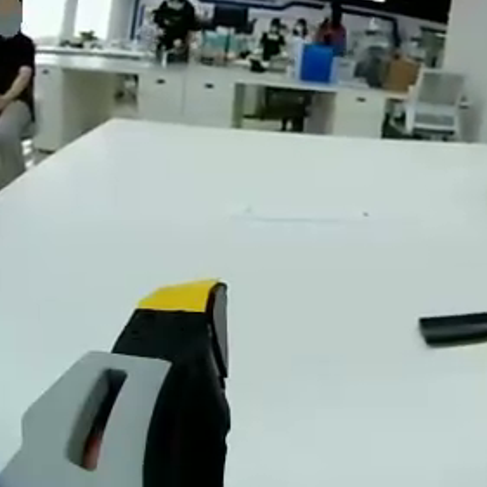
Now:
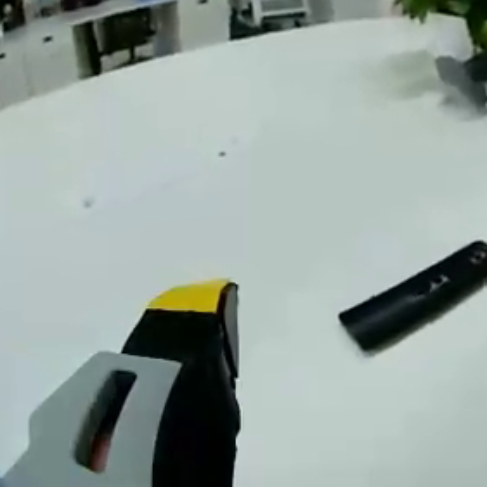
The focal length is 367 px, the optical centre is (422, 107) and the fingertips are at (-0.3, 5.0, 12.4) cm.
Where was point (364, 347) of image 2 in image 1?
[431, 344]
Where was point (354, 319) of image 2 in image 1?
[428, 325]
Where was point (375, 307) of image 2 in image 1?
[447, 322]
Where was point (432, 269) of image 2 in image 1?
out of view
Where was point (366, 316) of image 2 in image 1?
[438, 326]
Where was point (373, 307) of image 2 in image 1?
[445, 322]
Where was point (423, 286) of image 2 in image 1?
out of view
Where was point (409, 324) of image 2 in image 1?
[470, 339]
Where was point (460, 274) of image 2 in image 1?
out of view
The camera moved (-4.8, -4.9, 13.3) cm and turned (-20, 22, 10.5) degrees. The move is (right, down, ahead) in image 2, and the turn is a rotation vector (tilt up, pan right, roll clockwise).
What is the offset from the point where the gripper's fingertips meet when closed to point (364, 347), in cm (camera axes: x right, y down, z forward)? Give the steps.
In image 1: (431, 344)
Lens distortion: large, but it mostly cancels out here
Without the rotation = (431, 344) rotated by (20, -22, -10.5) degrees = (322, 204)
Parallax in y = 204 - 347 = -143 px
Pixels from centre = 204 - 107 = 97 px
Depth = (focal length × move down - pixels from centre × move ahead) / parallax = (367 × (-4.9) - 97 × 13.3) / (-143) = (-1798.3 - 1290.1) / (-143) = -3088.4 / (-143) = 21.6 cm
Right of the camera ≈ -4.0 cm
Down from the camera ≈ 16.8 cm
Offset = (right, down, depth) - fingertips = (-4.0, 16.8, 21.6) - (-0.3, 5.0, 12.4) = (-3.7, 11.8, 9.2) cm
Between the fingers? no
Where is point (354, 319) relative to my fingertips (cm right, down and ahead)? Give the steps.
In image 1: (428, 325)
Lens distortion: large, but it mostly cancels out here
Without the rotation = (428, 325) rotated by (20, -22, -10.5) degrees = (316, 190)
Parallax in y = 190 - 319 = -129 px
Pixels from centre = 190 - 107 = 83 px
Depth = (focal length × move down - pixels from centre × move ahead) / parallax = (367 × (-4.9) - 83 × 13.3) / (-129) = (-1798.3 - 1103.9) / (-129) = -2902.2 / (-129) = 22.5 cm
Right of the camera ≈ -4.8 cm
Down from the camera ≈ 15.0 cm
Offset = (right, down, depth) - fingertips = (-4.8, 15.0, 22.5) - (-0.3, 5.0, 12.4) = (-4.5, 10.0, 10.1) cm
Between the fingers? no
